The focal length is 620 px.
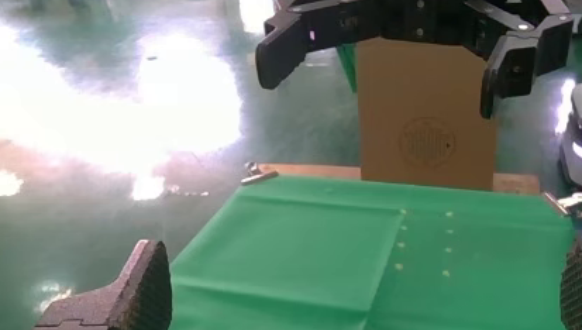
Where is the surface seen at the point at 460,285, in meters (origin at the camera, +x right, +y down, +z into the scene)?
(0.248, 0.177, 0.873)

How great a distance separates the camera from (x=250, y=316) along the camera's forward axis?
32.16 inches

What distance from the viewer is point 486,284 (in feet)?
2.878

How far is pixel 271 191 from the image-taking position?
110.7 cm

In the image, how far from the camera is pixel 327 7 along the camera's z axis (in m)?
0.315

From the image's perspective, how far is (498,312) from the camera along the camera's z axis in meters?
0.820

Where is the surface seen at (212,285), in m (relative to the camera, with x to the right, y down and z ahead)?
(-0.112, 0.174, 0.876)

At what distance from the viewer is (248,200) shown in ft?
3.536

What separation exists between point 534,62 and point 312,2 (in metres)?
0.120

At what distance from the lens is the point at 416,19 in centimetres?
32.3

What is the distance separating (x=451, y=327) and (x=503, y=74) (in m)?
0.605

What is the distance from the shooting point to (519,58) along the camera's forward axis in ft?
0.857

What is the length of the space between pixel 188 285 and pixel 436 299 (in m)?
0.354

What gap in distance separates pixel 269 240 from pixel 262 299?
14.8 cm

